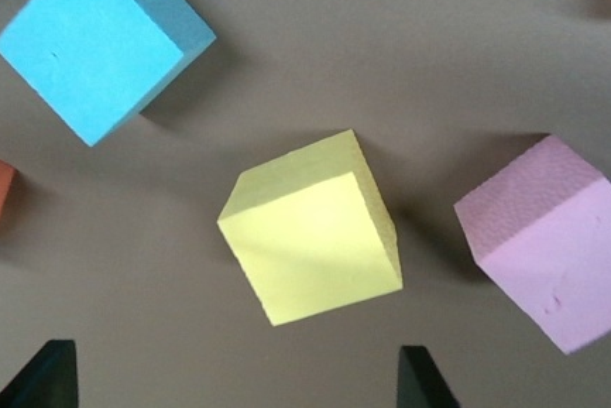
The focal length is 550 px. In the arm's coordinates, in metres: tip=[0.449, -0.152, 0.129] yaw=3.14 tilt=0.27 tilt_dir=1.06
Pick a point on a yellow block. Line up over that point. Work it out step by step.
Yellow block: at (304, 222)
Going straight down, the gripper lands at: (272, 249)
Offset right in the image ≈ 0.014 m
Offset up in the image ≈ 0.014 m
Image right, in the arm's axes = (cos(yaw), sin(yaw)) = (cos(3.14), sin(3.14)) = (-1.000, 0.002)
Image up, in the arm's axes = (-sin(yaw), cos(yaw)) = (-0.002, -1.000)
Move = offset right · image right + offset up · image up = 0.014 · (-1.000, 0.002) + 0.014 · (-0.002, -1.000) = (-0.014, -0.014) m
Goal = tip + move = (0.449, -0.152) + (-0.014, -0.014) = (0.435, -0.166) m
Distance to move = √((-0.014)² + (-0.014)²) = 0.01980 m
Lined up to begin with (within 0.02 m)? 0.01980 < 0.02, so yes
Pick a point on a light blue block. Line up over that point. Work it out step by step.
Light blue block: at (106, 31)
Going straight down, the gripper lands at: (272, 249)
Offset right in the image ≈ -0.065 m
Offset up in the image ≈ 0.094 m
Image right, in the arm's axes = (cos(yaw), sin(yaw)) = (cos(3.14), sin(3.14)) = (-1.000, 0.002)
Image up, in the arm's axes = (-sin(yaw), cos(yaw)) = (-0.002, -1.000)
Move = offset right · image right + offset up · image up = -0.065 · (-1.000, 0.002) + 0.094 · (-0.002, -1.000) = (0.065, -0.094) m
Goal = tip + move = (0.449, -0.152) + (0.065, -0.094) = (0.514, -0.246) m
Distance to move = √(0.065² + (-0.094)²) = 0.114 m
Lined up to begin with (within 0.02 m)? 0.114 ≥ 0.02, so no
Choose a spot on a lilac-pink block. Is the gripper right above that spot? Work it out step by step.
Lilac-pink block: at (555, 236)
Going straight down, the gripper lands at: (272, 249)
Offset right in the image ≈ 0.117 m
Offset up in the image ≈ 0.010 m
Image right, in the arm's axes = (cos(yaw), sin(yaw)) = (cos(3.14), sin(3.14)) = (-1.000, 0.002)
Image up, in the arm's axes = (-sin(yaw), cos(yaw)) = (-0.002, -1.000)
Move = offset right · image right + offset up · image up = 0.117 · (-1.000, 0.002) + 0.010 · (-0.002, -1.000) = (-0.117, -0.010) m
Goal = tip + move = (0.449, -0.152) + (-0.117, -0.010) = (0.332, -0.162) m
Distance to move = √((-0.117)² + (-0.010)²) = 0.117 m
Lined up (within 0.02 m)? 0.117 ≥ 0.02, so no
